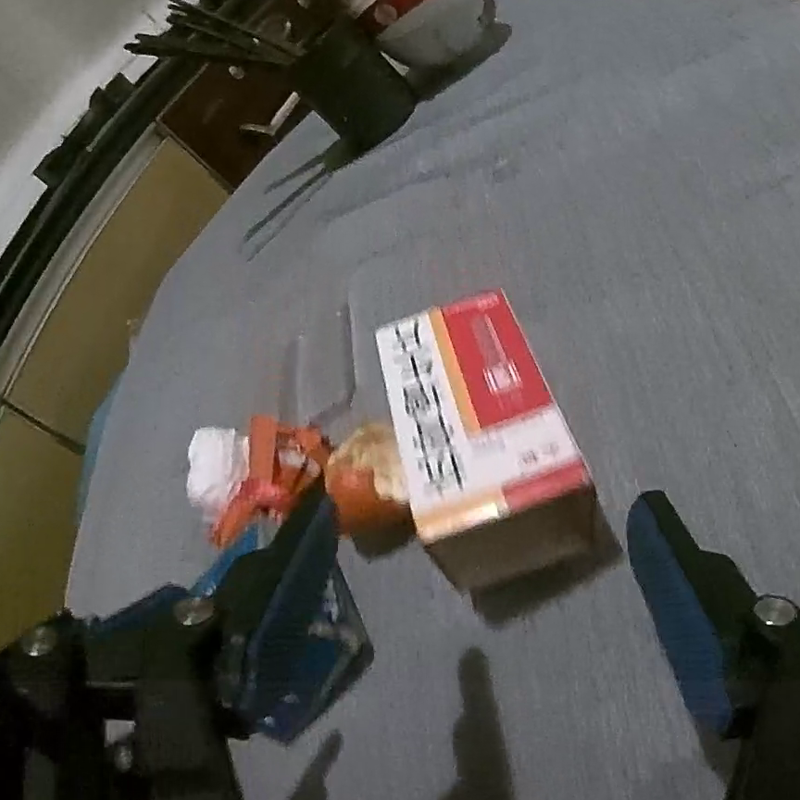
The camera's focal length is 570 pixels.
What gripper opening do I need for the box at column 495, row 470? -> approx. 4.5 cm
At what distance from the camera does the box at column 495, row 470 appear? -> approx. 14.7 cm
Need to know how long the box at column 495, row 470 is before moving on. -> approx. 9.1 cm
